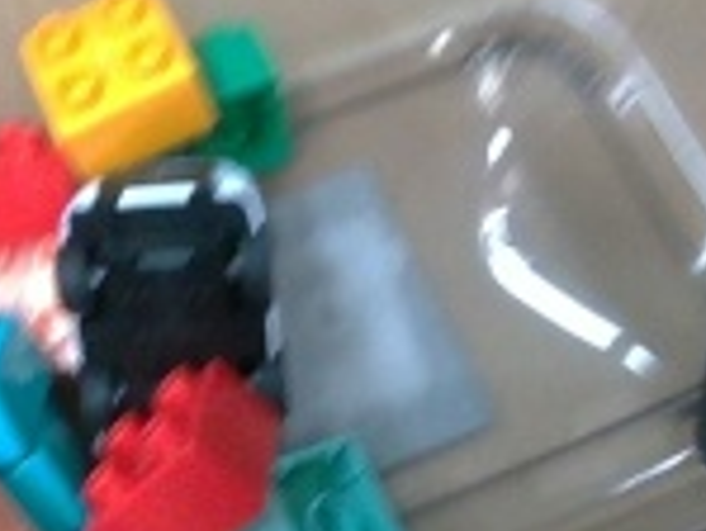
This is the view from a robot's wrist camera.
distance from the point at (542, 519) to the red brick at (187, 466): 9 cm
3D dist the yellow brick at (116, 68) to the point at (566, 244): 11 cm
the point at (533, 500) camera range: 23 cm
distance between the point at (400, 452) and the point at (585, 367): 5 cm
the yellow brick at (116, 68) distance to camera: 21 cm
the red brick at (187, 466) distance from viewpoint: 18 cm
